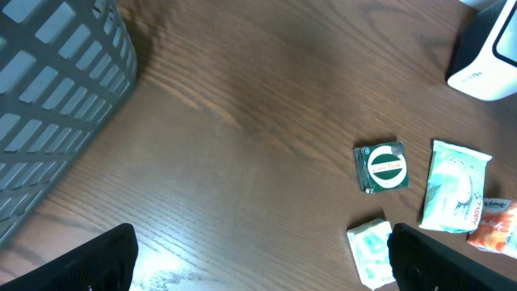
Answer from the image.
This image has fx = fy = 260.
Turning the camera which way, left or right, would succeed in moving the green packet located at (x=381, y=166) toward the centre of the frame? right
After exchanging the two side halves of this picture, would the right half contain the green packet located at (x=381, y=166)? no
